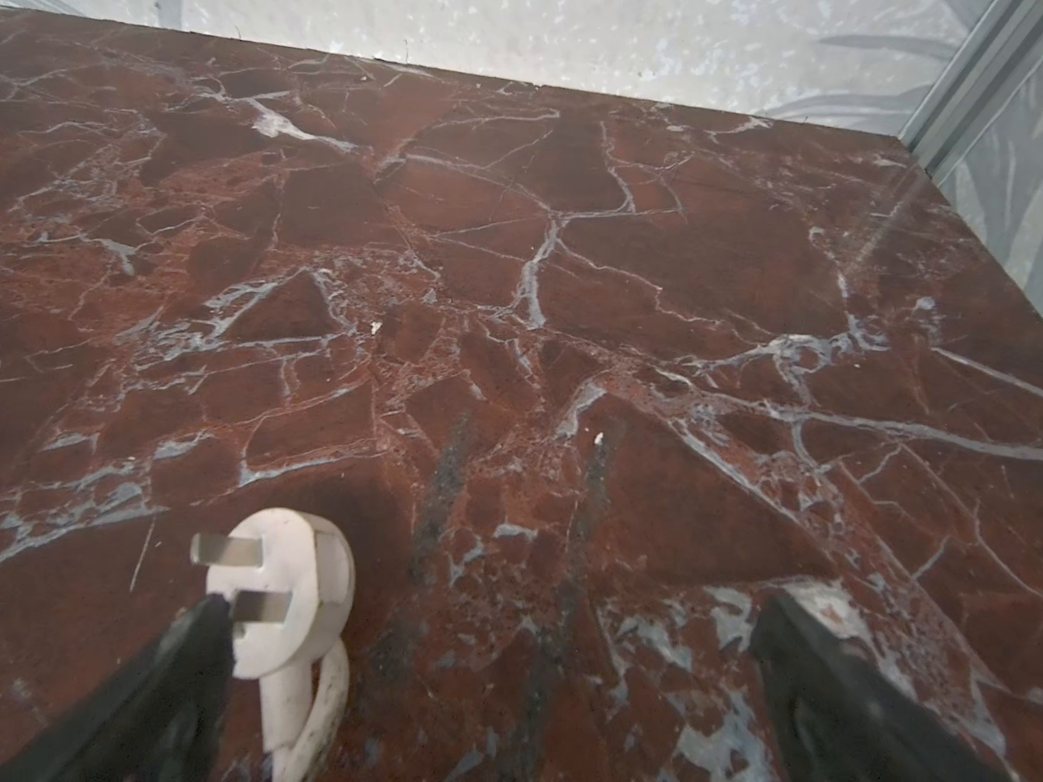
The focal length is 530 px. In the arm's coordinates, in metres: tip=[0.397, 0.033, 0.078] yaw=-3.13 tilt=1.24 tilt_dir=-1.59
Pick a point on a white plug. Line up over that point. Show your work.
White plug: at (282, 570)
Where the gripper would land: (458, 705)
Error right in the image ≈ -0.048 m
Error up in the image ≈ 0.022 m
Image right, in the arm's axes = (cos(yaw), sin(yaw)) = (cos(-3.13), sin(-3.13)) = (-1.000, -0.012)
Image up, in the arm's axes = (-sin(yaw), cos(yaw)) = (0.012, -1.000)
Move = error right × image right + error up × image up = -0.048 × (-1.000, -0.012) + 0.022 × (0.012, -1.000) = (0.048, -0.021) m
Target = tip + move = (0.397, 0.033) + (0.048, -0.021) = (0.445, 0.012) m
Distance to move = √(0.048² + (-0.021)²) = 0.052 m
Lined up before the move (within 0.02 m)? 0.052 ≥ 0.02, so no
